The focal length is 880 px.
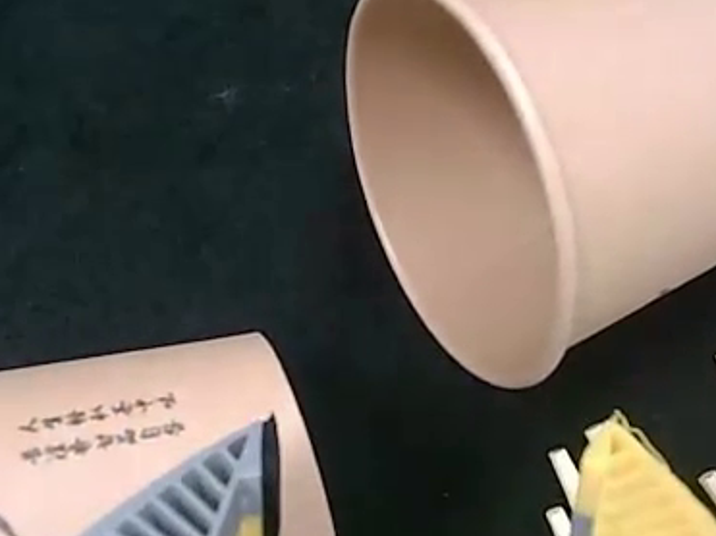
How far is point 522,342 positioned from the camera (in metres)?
0.152

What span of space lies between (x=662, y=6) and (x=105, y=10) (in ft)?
0.376

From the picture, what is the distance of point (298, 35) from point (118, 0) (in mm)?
39

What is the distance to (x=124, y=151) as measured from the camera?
7.25 inches

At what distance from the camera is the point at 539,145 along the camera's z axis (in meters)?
0.113

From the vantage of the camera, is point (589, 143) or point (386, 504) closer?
point (589, 143)

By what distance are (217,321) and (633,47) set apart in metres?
0.098

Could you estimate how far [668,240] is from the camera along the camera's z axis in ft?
0.428

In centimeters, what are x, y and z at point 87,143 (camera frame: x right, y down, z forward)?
(-5.7, -2.6, 18.3)

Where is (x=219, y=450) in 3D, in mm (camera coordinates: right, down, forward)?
(-19, 24, 116)

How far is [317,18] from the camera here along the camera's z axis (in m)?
0.195

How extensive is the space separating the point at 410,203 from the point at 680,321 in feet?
0.225

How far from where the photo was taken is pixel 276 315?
18.4cm

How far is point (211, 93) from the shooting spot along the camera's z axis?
0.619ft

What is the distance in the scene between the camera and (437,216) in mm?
175

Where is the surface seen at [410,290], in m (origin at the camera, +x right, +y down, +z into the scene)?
(0.010, 0.004, 0.175)

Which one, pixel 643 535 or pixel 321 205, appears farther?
pixel 321 205

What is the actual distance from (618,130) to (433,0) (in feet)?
0.108

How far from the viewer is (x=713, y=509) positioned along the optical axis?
19.1 cm
